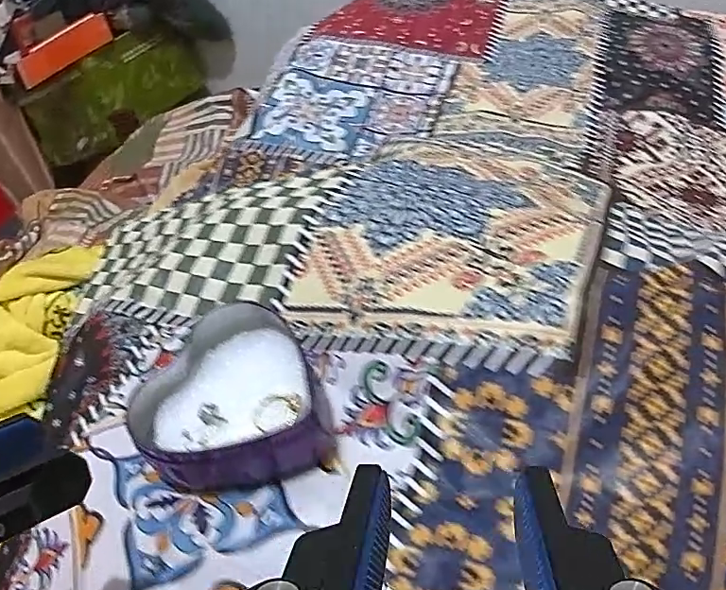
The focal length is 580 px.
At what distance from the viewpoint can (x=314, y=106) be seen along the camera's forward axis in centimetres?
65.2

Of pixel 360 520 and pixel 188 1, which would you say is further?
pixel 188 1

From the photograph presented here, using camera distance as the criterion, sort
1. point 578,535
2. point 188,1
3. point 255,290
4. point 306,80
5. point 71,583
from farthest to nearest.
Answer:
point 188,1
point 306,80
point 255,290
point 71,583
point 578,535

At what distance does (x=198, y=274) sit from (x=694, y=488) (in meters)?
0.32

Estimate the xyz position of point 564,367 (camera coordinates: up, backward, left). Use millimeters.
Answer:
(-33, -254, -92)

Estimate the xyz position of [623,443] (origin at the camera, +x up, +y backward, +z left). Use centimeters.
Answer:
(-6.4, -22.9, -11.2)

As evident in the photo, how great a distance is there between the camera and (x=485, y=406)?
260 mm

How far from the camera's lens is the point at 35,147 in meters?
1.69

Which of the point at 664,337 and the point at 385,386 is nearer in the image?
the point at 664,337

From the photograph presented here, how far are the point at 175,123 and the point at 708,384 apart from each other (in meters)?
1.18

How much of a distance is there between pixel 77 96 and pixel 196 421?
1.56 m

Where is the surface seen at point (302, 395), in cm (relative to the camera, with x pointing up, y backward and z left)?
(-4.7, -27.2, 2.9)

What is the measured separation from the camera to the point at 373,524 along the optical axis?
9.5 cm

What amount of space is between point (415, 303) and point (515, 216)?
0.09 m

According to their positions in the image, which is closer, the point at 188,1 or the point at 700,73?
the point at 700,73

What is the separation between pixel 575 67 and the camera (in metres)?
0.61

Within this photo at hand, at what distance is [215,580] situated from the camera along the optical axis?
0.23m

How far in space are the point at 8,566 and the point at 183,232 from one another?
0.859 ft

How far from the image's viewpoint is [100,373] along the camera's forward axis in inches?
14.29

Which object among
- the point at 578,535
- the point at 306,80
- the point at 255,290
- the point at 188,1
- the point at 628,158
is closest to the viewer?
the point at 578,535

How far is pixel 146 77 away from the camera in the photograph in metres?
1.59

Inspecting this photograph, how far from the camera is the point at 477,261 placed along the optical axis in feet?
1.02

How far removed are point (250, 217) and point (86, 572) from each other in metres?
0.25
